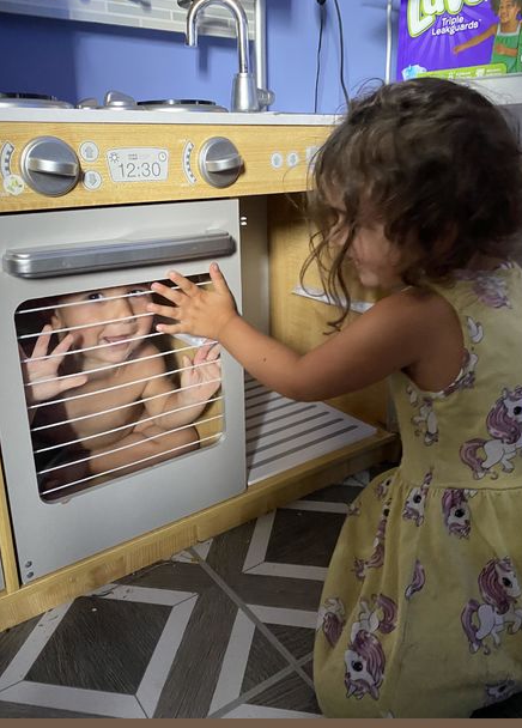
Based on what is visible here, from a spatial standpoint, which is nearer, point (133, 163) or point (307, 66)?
point (133, 163)

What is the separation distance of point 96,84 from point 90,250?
62 cm

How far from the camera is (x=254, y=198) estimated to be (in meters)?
1.46

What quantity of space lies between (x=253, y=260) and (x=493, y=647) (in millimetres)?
1056

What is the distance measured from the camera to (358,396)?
4.25 feet

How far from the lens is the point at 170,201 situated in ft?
2.59

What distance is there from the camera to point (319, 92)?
59.5 inches

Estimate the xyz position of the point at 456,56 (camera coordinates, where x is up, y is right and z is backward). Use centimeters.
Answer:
(64, 41, -125)

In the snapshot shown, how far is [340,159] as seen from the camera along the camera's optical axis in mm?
638

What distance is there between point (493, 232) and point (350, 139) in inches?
7.1

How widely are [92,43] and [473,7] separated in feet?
2.48

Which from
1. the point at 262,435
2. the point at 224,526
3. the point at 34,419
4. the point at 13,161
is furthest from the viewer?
the point at 262,435

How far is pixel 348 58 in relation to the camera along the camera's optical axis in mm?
1533

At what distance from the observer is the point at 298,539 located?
1.01 meters

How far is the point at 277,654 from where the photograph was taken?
30.9 inches

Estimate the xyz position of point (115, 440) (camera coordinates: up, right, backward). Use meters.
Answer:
(-0.11, -0.21, -0.88)

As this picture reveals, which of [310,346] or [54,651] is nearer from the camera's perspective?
[54,651]

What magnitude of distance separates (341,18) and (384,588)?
1.36 m

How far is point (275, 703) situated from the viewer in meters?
0.71

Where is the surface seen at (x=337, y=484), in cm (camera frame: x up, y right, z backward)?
(-23, 15, -117)

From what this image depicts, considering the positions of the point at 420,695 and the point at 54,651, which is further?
the point at 54,651

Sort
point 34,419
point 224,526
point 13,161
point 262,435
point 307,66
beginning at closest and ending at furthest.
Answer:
point 13,161
point 34,419
point 224,526
point 262,435
point 307,66

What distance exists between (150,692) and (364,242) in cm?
58
